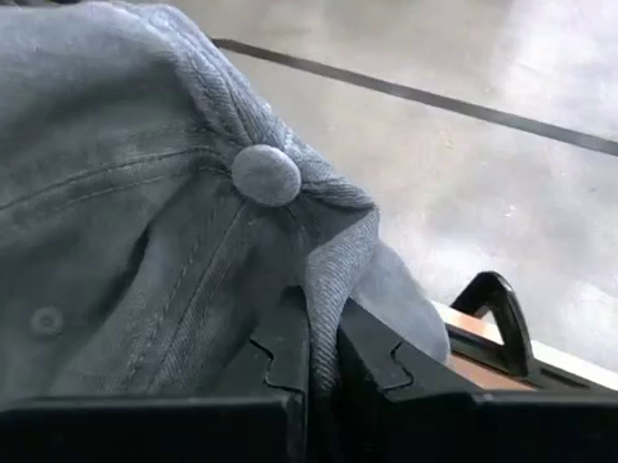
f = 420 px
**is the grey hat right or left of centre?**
Left.

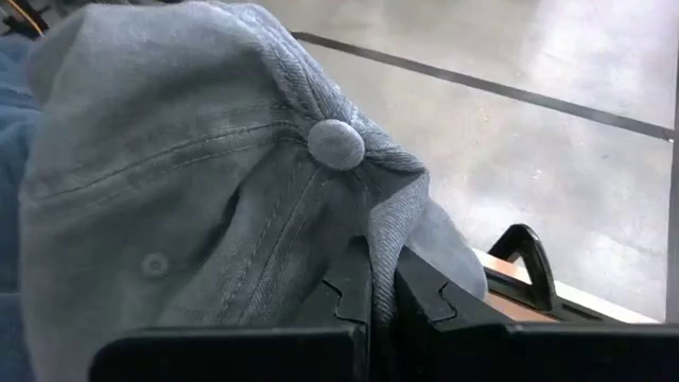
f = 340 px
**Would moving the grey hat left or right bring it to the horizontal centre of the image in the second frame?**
Right.

